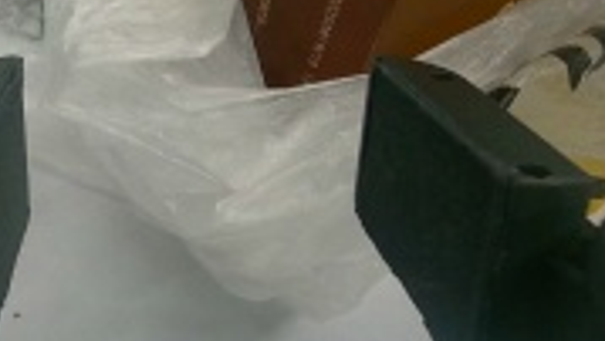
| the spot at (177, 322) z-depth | 16 centimetres |
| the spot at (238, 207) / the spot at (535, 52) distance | 8 centimetres |
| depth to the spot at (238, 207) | 13 centimetres |
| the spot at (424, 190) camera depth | 9 centimetres |
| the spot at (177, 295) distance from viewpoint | 16 centimetres |
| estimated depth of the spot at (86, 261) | 16 centimetres |
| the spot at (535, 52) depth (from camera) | 17 centimetres |
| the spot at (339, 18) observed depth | 17 centimetres |
